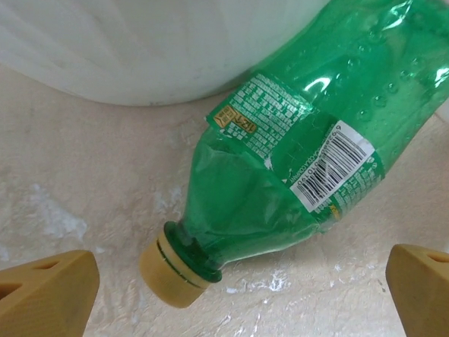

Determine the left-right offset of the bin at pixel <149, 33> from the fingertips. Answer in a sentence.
The TCP must translate sideways to align with the bin at pixel <149, 33>, by 2.3 cm to the left.
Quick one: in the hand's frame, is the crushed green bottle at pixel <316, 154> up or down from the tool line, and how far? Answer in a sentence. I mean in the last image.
In the wrist view, the vertical jog that puts the tool tip in line with the crushed green bottle at pixel <316, 154> is 2.5 cm up.
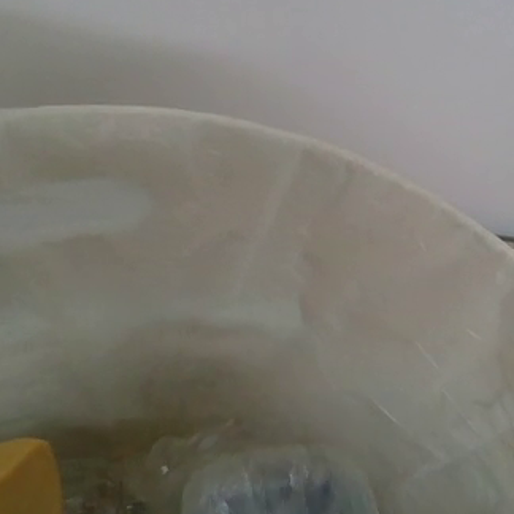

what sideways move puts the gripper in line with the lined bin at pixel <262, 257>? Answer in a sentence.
With respect to the gripper tips, the lateral displacement of the lined bin at pixel <262, 257> is 1.0 cm to the left.
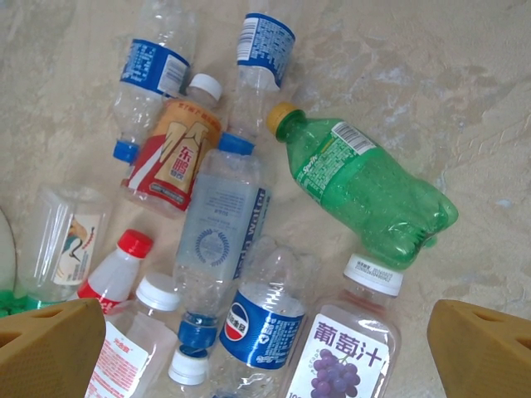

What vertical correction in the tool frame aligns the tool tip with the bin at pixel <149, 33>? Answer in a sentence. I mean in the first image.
Seen from the wrist camera, the bin at pixel <149, 33> sits off the gripper axis vertically, at 6.6 cm up.
